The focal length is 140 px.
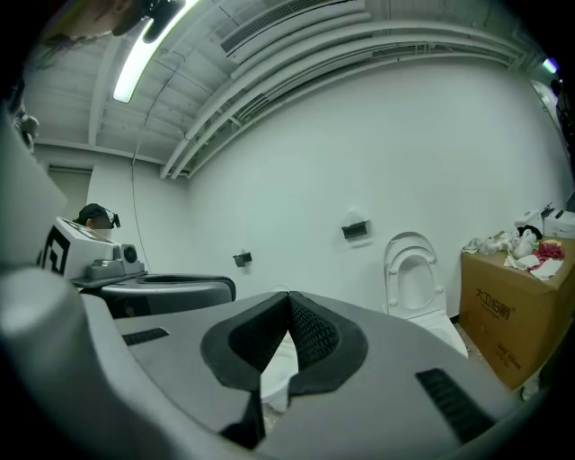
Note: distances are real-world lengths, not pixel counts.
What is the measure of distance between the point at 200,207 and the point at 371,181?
2.072 meters

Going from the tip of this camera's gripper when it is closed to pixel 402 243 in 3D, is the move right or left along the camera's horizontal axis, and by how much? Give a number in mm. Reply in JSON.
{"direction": "right", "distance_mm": 700}

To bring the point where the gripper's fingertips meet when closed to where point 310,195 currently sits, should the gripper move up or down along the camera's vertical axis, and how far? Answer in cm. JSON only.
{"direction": "up", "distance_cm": 32.4}

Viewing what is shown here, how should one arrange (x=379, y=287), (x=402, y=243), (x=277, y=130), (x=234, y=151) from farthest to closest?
(x=234, y=151), (x=277, y=130), (x=379, y=287), (x=402, y=243)

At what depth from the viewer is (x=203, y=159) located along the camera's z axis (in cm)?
162.6

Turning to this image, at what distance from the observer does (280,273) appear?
48.45 inches

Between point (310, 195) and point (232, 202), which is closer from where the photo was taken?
point (310, 195)

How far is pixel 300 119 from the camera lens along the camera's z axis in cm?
109.5

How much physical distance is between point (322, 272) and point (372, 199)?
694mm

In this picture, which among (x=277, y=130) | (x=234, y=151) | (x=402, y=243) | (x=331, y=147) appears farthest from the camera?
(x=234, y=151)

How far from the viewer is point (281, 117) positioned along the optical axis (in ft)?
3.858

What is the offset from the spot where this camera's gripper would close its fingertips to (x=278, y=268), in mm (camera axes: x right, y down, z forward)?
(-85, 319, 1130)

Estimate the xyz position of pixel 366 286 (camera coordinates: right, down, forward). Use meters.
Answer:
(0.597, 0.447, 0.920)

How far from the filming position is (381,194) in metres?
0.864

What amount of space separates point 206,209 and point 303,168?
4.630ft

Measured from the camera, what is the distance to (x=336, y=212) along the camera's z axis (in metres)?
1.007

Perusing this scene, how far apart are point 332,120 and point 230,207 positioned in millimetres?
1363

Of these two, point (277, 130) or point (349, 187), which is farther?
point (277, 130)

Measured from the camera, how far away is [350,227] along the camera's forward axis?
88.5 cm

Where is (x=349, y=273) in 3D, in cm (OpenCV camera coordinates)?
(46.8, 35.2, 97.6)

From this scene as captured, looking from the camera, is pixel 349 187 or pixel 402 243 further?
pixel 349 187

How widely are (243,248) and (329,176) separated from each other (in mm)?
1094

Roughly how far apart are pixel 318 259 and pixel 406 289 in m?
0.675

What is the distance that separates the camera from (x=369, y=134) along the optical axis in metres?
0.863

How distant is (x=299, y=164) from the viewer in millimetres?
1119

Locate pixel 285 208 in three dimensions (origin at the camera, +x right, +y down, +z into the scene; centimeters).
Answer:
(-3.1, -17.3, 118.9)

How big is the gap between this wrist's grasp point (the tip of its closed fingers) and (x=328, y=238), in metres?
0.985
